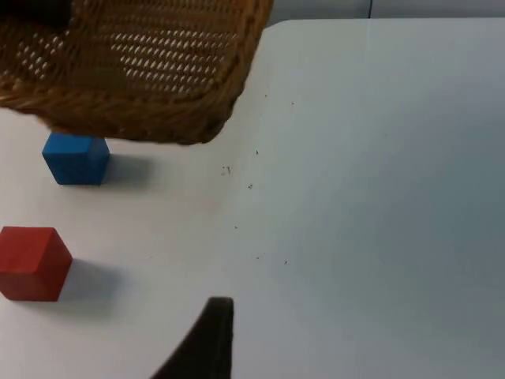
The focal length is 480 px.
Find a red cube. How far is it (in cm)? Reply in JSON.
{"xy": [31, 261], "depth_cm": 41.2}
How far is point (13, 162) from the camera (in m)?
0.576
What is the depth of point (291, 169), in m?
0.540
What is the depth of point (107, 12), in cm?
41.3
